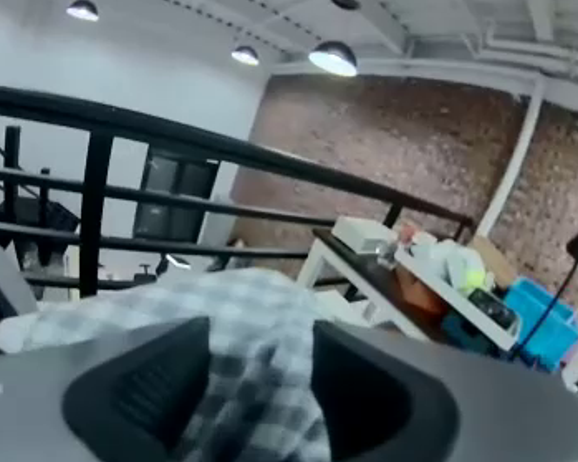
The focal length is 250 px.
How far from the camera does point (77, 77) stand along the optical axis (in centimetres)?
341.7

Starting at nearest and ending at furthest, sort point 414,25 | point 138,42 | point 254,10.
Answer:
point 414,25 → point 254,10 → point 138,42

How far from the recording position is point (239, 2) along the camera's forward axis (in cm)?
296.6

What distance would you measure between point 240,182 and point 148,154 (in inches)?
97.71

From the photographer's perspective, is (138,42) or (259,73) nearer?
(138,42)

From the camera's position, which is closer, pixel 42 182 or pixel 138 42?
pixel 42 182

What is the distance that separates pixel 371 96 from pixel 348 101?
0.451 meters

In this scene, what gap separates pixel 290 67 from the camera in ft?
15.509

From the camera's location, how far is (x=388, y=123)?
10.296 ft

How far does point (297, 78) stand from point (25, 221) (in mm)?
6494

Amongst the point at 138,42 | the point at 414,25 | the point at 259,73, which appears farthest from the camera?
the point at 259,73

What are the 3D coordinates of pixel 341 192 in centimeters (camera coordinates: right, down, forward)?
(81.1, -57.0, 375.6)

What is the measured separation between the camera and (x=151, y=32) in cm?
372.0

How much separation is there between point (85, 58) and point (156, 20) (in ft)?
5.576

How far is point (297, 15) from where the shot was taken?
323.3 centimetres

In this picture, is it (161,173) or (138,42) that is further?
(161,173)

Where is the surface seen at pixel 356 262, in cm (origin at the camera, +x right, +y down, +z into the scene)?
(22.4, 10.5, 82.3)

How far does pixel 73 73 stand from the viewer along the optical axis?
3.348 meters

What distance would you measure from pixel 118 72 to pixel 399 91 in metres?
5.308

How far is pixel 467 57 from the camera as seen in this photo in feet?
7.295

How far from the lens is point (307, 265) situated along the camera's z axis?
3.271ft

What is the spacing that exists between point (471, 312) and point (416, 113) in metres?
3.057

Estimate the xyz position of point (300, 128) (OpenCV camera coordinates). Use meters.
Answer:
(0.253, -1.990, 4.613)
